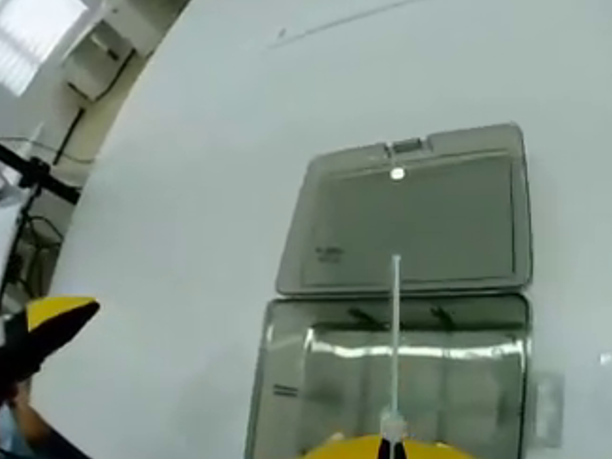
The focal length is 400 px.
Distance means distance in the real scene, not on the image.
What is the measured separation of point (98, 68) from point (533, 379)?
4.984 meters

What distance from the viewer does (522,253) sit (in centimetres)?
18.8

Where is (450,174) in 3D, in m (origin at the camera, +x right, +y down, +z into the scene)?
(0.093, -0.038, 0.247)

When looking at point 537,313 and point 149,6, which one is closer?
point 537,313

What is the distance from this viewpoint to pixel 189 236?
0.422 m

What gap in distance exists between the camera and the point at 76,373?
0.473 metres

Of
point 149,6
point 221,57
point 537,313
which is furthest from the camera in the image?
point 149,6

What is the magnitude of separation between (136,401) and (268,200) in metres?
0.252

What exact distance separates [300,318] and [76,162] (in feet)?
13.366

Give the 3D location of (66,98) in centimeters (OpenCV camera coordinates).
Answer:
(-305.4, -163.6, 414.4)

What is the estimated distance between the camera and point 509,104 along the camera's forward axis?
0.886ft

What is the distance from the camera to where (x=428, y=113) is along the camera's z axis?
30.9 cm

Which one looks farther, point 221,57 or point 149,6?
point 149,6

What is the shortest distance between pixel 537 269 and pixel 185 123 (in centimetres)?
50.6

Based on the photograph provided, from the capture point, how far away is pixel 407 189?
10.25 inches

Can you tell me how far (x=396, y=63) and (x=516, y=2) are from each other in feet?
0.473

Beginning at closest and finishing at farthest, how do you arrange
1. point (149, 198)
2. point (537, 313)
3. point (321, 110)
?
point (537, 313), point (321, 110), point (149, 198)

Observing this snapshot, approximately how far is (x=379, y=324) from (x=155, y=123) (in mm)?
551

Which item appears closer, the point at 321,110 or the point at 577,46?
the point at 577,46

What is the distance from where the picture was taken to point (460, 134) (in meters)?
0.246

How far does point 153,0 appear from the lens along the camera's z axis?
3204 mm

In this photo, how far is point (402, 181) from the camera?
0.872 ft

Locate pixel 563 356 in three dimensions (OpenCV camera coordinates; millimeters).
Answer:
(140, 70, 178)
